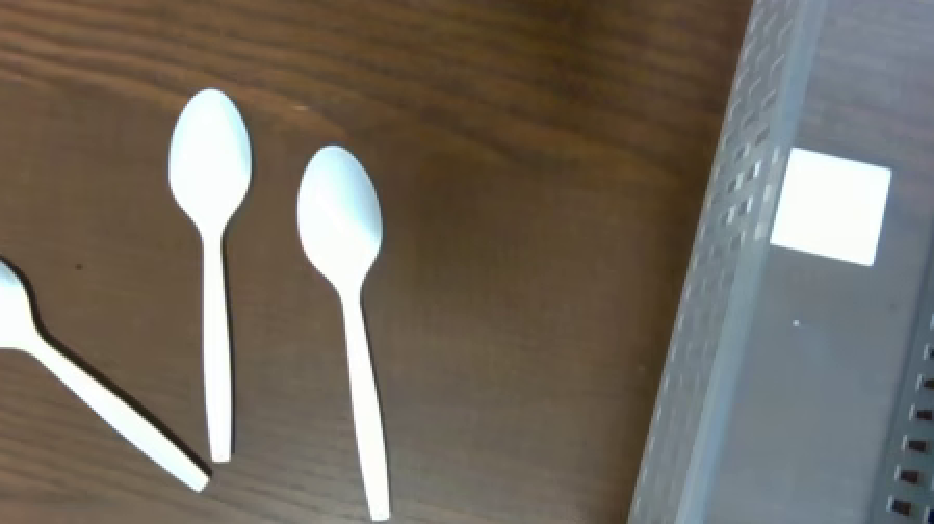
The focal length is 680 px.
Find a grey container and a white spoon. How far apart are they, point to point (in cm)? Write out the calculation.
Grey container: pixel (866, 437), depth: about 29.9 cm
White spoon: pixel (209, 140), depth: about 30.4 cm
Offset across the image: about 32.3 cm
Depth offset = 30.4 - 29.9 = 0.5 cm
Distance = sqrt(offset across the image^2 + depth offset^2) = sqrt(32.3^2 + 0.5^2) = 32.3 cm
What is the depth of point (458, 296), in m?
0.304
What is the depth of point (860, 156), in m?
0.303
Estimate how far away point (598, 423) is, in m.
0.302
